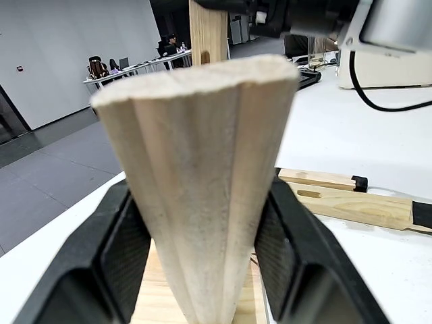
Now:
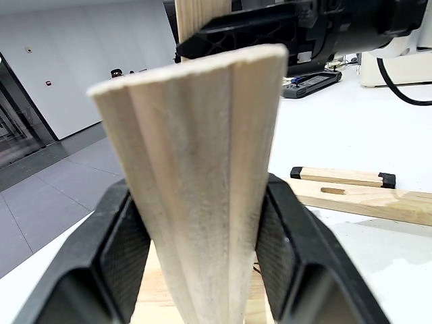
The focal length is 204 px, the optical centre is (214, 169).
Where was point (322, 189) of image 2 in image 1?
[298, 191]
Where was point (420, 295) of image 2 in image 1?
[387, 299]
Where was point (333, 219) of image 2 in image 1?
hidden
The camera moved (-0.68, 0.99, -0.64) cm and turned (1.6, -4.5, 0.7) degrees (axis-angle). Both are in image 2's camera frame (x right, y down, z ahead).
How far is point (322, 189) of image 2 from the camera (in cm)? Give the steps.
Same point in image 1: (298, 191)
Lens distortion: small
Corrected for the turn = (298, 191) rotated by (-1.6, 4.5, -0.7) degrees = (318, 197)
Disparity in y = 197 − 189 = 8 px, too small to triangulate
Depth ≈ 27.6 cm
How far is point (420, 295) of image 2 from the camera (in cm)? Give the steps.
Same point in image 1: (387, 299)
Lens distortion: too large to triangulate
Depth ≈ 16.1 cm
